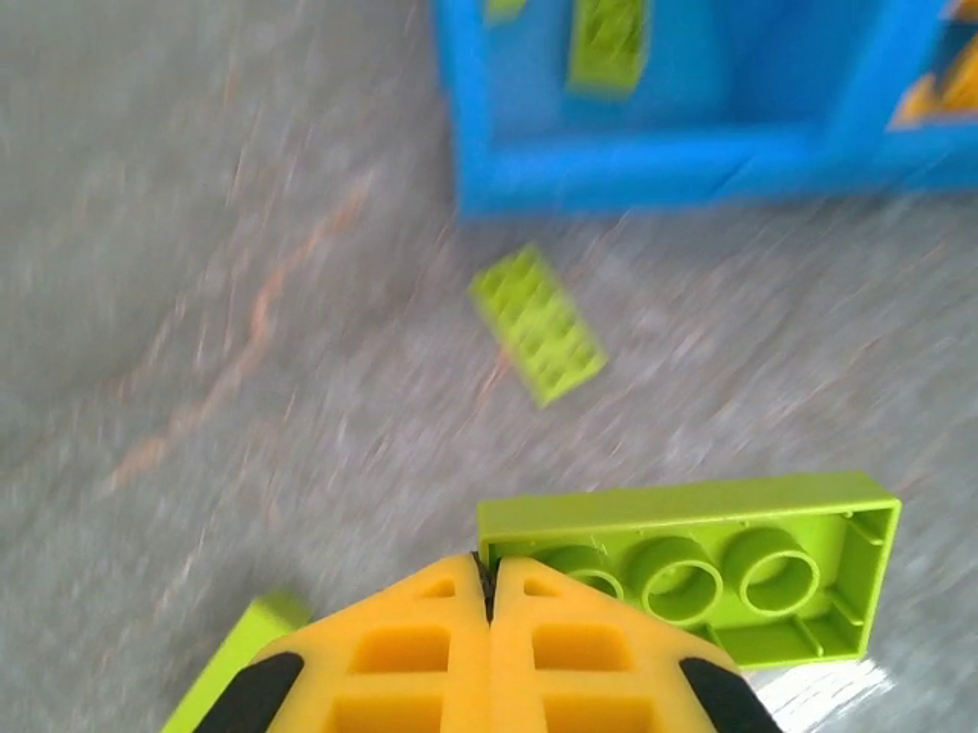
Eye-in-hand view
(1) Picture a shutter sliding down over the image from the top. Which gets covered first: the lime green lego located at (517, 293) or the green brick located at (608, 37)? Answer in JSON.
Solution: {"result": "the green brick"}
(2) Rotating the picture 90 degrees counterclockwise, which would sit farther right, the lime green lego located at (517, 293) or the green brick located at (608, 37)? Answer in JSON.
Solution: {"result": "the lime green lego"}
